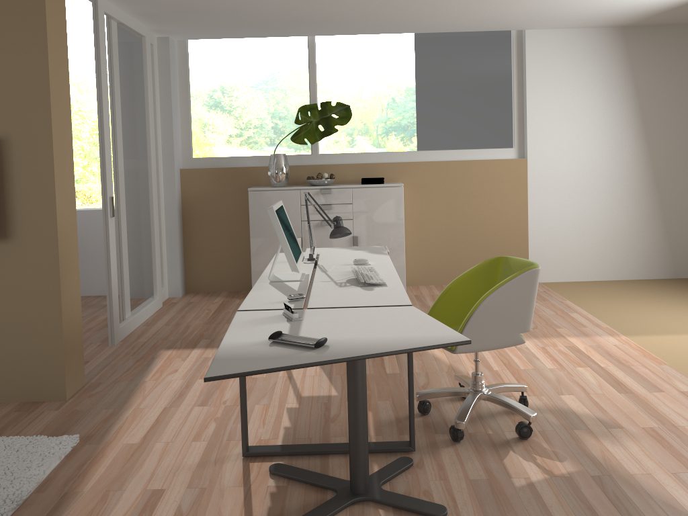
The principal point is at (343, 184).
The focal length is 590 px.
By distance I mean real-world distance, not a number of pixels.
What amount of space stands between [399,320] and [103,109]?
3.03 meters

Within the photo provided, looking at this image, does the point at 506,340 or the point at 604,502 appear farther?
the point at 506,340

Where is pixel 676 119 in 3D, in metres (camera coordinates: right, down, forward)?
(3.45, -0.68, 6.14)

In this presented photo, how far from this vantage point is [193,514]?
7.57 ft

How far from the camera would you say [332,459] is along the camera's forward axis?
2697 mm

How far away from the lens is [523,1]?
16.2 feet

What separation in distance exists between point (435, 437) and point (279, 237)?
49.6 inches

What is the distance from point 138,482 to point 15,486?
1.65ft

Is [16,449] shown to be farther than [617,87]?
No

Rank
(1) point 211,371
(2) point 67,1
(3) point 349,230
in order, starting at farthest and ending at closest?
1. (2) point 67,1
2. (3) point 349,230
3. (1) point 211,371

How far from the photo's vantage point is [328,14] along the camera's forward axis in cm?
518

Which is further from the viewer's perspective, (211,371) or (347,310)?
(347,310)

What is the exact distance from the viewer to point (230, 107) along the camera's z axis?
6.23 metres

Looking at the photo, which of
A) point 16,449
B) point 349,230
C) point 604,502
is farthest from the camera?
point 349,230

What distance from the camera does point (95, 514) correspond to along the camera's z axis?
233cm

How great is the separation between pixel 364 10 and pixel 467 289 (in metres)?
2.84

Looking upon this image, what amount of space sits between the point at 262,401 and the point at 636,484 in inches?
75.4

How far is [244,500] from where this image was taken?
2394 millimetres

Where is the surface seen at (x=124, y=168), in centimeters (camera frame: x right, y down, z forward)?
(-180, -13, 484)

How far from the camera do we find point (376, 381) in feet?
11.9

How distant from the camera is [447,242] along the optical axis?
20.3 feet

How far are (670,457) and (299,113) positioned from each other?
453cm

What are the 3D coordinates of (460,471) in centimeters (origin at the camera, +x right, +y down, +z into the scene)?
(51, 124, 257)
